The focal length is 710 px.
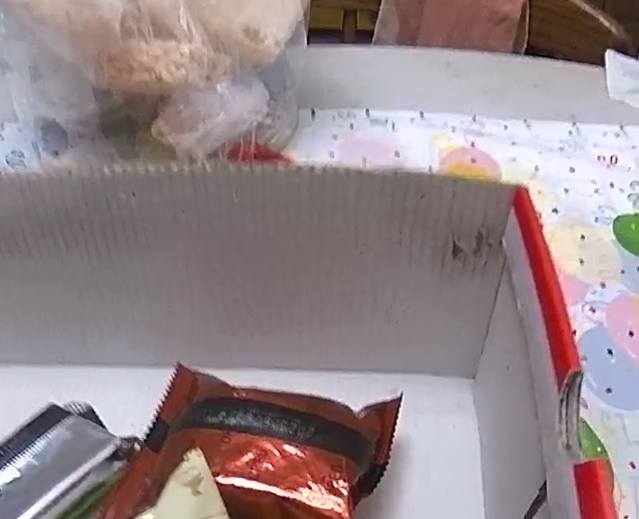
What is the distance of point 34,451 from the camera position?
9.94 inches

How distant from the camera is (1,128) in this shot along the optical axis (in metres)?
0.498

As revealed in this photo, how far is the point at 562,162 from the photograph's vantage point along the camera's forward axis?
465mm

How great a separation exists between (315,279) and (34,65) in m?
0.239

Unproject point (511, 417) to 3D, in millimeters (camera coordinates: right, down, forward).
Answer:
(70, 54, 245)

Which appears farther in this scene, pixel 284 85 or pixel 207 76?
pixel 284 85

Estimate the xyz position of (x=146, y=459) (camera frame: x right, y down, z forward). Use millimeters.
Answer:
(-63, 73, 248)

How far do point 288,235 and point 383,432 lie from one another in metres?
0.083

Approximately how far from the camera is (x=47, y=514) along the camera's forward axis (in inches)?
9.19

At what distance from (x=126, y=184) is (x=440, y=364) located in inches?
6.15

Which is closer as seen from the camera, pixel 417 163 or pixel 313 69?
pixel 417 163

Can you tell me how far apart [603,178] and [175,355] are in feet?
1.023

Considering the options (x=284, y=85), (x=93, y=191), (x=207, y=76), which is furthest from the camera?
(x=284, y=85)

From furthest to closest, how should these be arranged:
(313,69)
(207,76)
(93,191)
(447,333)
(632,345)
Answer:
(313,69), (207,76), (632,345), (447,333), (93,191)

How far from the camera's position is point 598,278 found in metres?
0.380

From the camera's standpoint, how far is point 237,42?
394 mm

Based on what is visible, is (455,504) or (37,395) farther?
(37,395)

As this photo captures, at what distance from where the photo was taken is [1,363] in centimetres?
31.8

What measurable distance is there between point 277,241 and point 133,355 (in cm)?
9.4

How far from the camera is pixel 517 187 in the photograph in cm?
25.1

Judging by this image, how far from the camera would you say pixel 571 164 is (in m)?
0.463

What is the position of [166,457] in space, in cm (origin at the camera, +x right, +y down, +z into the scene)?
(-5.4, 7.0, 24.0)

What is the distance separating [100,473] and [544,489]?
16.3 cm
